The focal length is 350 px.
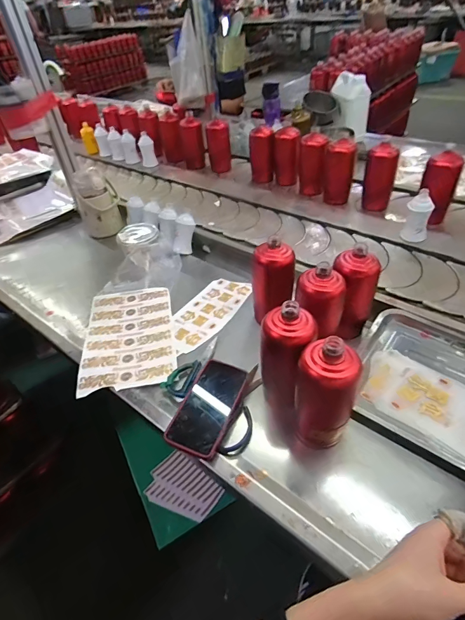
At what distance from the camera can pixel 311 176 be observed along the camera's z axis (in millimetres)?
1115

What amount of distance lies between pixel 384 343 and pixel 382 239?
1.133ft

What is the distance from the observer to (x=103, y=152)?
1532 millimetres

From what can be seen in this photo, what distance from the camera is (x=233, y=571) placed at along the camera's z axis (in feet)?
3.397

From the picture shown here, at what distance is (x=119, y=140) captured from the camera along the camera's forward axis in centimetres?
146.9

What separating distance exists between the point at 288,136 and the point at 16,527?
140.4cm

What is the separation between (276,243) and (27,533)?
1075 millimetres

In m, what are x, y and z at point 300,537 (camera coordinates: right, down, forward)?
(0.087, 0.290, 0.452)

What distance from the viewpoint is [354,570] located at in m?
0.424

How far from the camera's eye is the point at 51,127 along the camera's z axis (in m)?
1.007

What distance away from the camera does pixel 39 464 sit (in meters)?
1.055

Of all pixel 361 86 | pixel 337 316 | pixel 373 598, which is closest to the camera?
pixel 373 598

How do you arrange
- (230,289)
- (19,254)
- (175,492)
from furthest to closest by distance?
1. (19,254)
2. (230,289)
3. (175,492)

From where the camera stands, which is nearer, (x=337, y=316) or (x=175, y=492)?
(x=337, y=316)

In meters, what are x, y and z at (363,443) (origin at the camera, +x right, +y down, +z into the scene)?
(0.200, 0.204, 0.543)

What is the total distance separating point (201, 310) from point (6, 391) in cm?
56.3

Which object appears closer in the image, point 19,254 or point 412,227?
point 412,227

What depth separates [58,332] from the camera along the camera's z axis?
76.5 centimetres

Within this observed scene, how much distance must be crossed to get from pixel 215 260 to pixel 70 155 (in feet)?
1.796

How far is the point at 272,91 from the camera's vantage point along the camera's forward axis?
147.5 centimetres

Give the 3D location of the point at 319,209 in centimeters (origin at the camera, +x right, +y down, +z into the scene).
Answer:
(26.1, -29.9, 105.8)

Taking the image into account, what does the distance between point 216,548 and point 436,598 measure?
36.69 inches

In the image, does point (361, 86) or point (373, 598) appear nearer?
point (373, 598)
